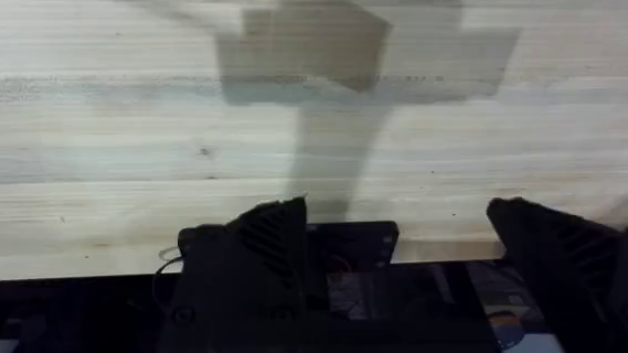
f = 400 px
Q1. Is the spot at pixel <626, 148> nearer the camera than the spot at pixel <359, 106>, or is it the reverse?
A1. Closer: the spot at pixel <359, 106>

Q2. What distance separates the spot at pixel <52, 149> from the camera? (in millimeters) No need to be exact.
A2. It's 284 mm away.

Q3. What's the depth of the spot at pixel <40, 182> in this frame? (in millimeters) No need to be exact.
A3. The camera is 304 mm from the spot at pixel <40, 182>.

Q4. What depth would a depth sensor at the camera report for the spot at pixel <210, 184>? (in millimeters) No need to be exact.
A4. 322 mm.

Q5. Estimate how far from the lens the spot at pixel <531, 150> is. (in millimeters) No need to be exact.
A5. Its depth is about 326 mm.

